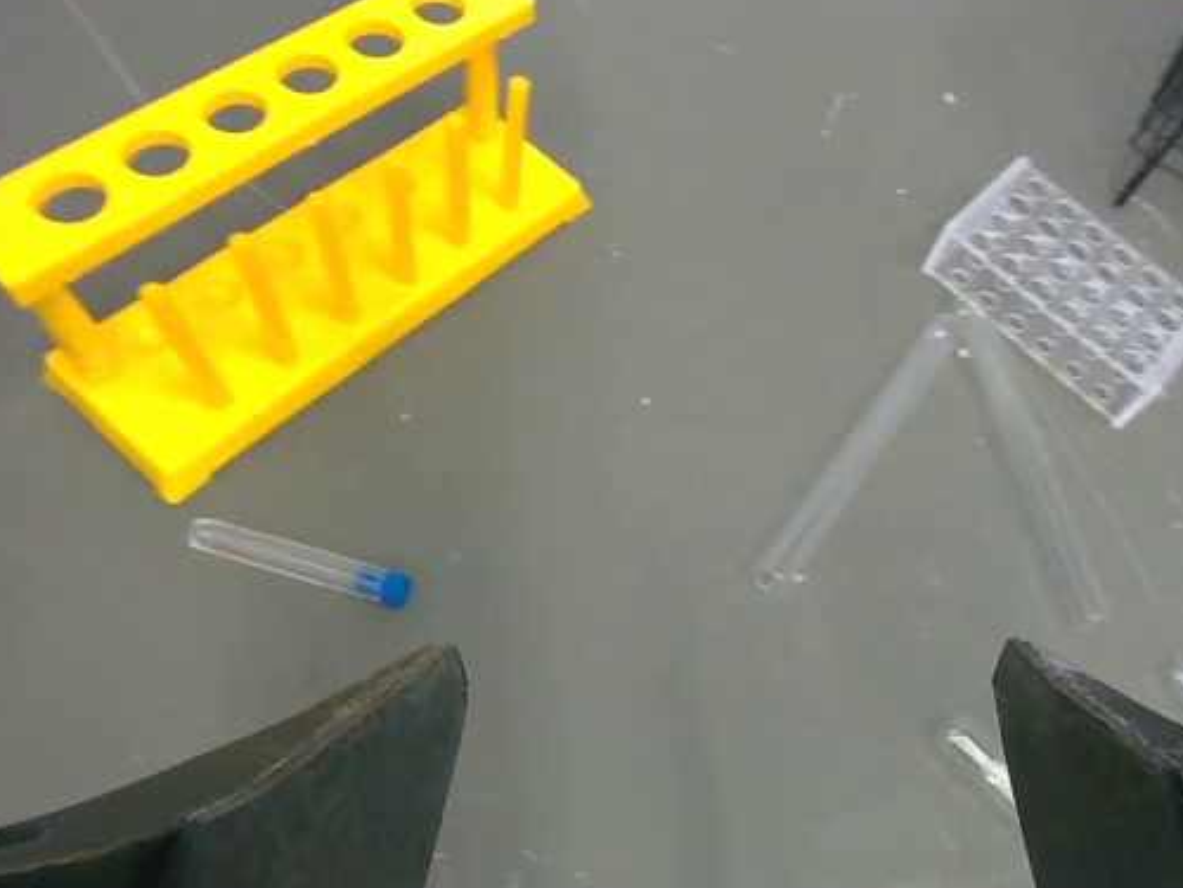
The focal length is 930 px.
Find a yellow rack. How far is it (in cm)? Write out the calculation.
Location: (221, 351)
Edges: (48, 364), (497, 62)
Apparent size = √((497 − 48)² + (364 − 62)²) = 541 px
Physical size ≈ 22.4 cm
Distance from the camera = focal length × physical size ÷ apparent size = 930 × 22.4 ÷ 541 = 38.5 cm
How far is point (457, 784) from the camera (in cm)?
33.9
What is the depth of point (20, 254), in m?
0.286
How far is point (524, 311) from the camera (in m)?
0.428
